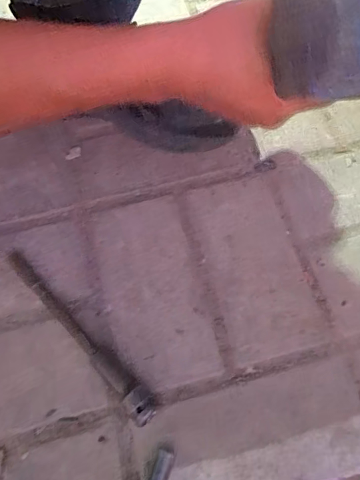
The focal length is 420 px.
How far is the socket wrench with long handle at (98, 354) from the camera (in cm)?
36.8
